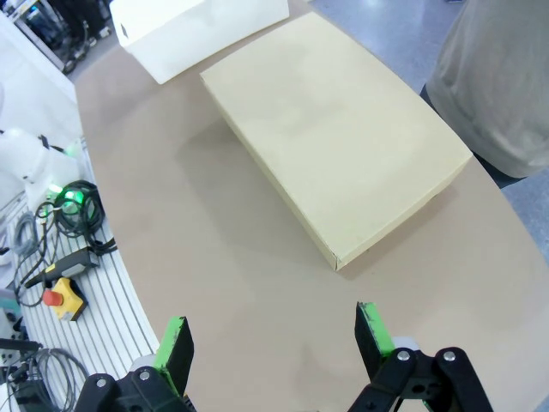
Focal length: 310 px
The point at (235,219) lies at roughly 488 mm from the camera.
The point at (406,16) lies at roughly 1737 mm from the camera.
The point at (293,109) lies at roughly 386 mm from the camera.
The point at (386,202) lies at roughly 330 mm from the camera.
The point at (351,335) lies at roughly 406 mm from the camera.
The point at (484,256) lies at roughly 395 mm from the camera.
